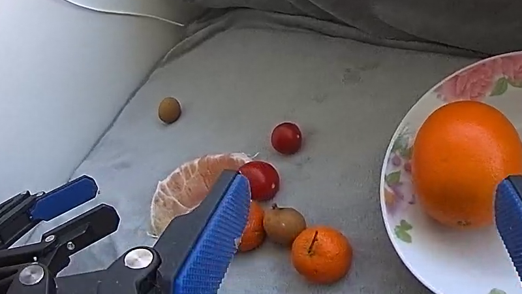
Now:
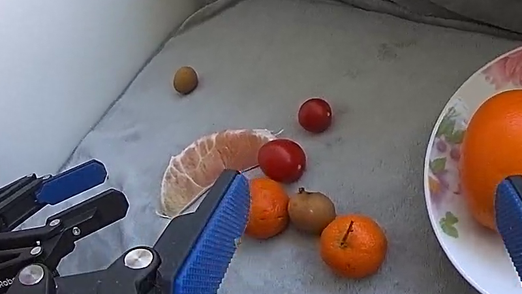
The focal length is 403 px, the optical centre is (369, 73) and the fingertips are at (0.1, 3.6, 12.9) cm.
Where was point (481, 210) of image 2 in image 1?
[436, 217]
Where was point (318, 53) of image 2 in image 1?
[289, 80]
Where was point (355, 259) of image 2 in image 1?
[321, 265]
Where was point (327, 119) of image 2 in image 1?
[297, 141]
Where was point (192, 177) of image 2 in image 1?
[178, 199]
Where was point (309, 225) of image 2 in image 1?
[282, 237]
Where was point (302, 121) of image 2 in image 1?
[275, 144]
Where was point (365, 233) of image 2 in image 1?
[329, 242]
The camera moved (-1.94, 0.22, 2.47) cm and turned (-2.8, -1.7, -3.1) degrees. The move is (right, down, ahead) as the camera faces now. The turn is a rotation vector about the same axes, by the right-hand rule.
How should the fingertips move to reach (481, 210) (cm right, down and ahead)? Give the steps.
In image 1: (436, 217)
Lens distortion: too large to triangulate
Estimated depth: about 17.9 cm
Right of the camera: about 5.3 cm
Down from the camera: about 6.5 cm
From the fingertips = (right, down, depth) - fingertips = (5.3, 6.5, 17.9) - (0.1, 3.6, 12.9) = (5.2, 2.9, 5.0) cm
If I closed now, would that point be between the fingertips? no
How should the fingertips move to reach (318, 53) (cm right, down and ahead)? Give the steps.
In image 1: (289, 80)
Lens distortion: too large to triangulate
Estimated depth: about 35.6 cm
Right of the camera = (x - centre x) * depth / focal length = (318 - 369) * 35.6 / 403 = -4.5 cm
Down from the camera = (y - centre y) * depth / focal length = (53 - 73) * 35.6 / 403 = -1.8 cm
From the fingertips = (right, down, depth) - fingertips = (-4.5, -1.8, 35.6) - (0.1, 3.6, 12.9) = (-4.6, -5.4, 22.7) cm
If I closed now, would that point be between the fingertips? no
